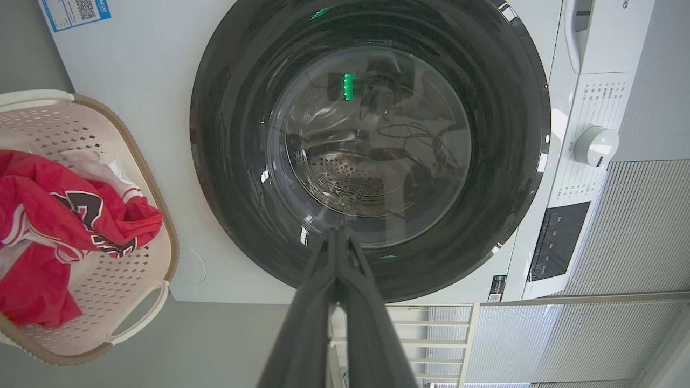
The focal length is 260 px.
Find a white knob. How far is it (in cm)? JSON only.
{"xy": [597, 141], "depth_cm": 31.9}
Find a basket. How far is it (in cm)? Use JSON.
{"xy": [56, 122], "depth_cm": 29.7}
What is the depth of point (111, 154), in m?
0.345
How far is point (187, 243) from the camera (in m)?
0.465
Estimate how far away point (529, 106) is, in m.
0.271
